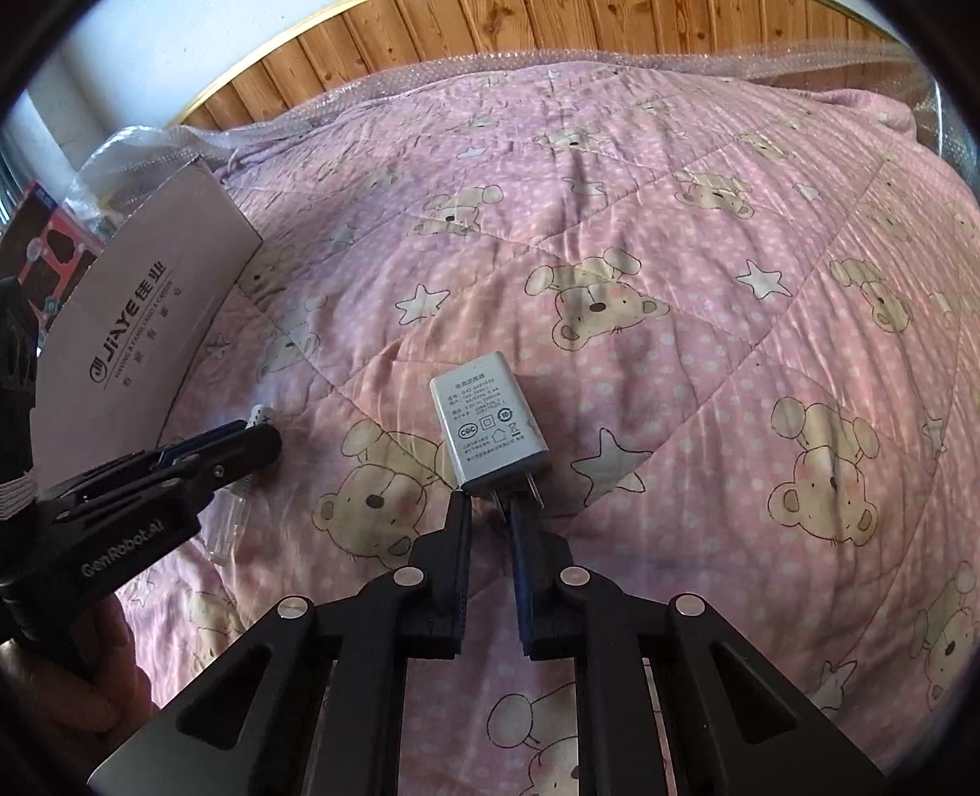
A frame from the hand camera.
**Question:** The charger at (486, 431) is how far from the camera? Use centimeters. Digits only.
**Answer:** 12.1

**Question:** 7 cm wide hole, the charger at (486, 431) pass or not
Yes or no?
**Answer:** Yes

